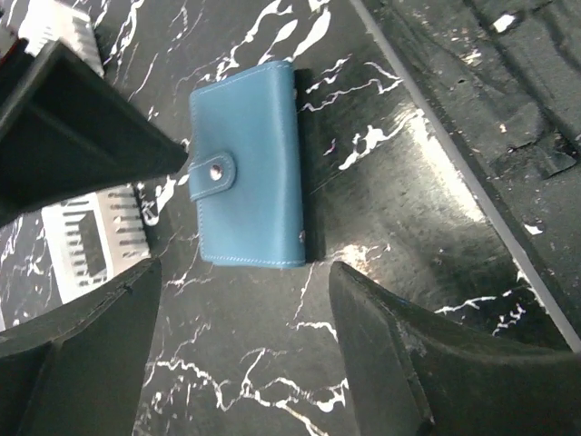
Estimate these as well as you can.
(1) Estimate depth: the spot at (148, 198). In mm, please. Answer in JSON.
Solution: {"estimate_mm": 303}
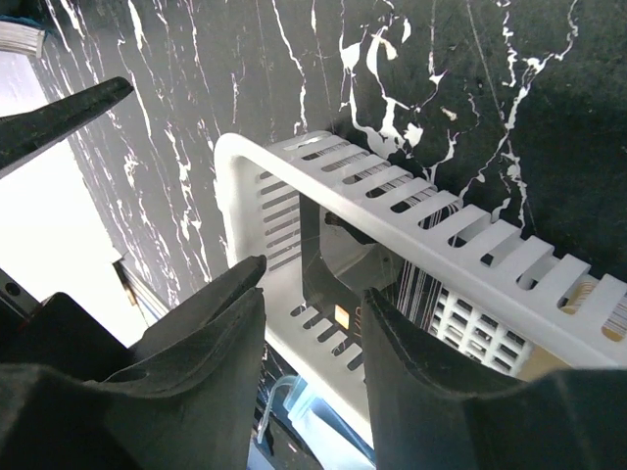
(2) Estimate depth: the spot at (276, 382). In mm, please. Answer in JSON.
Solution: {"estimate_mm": 340}
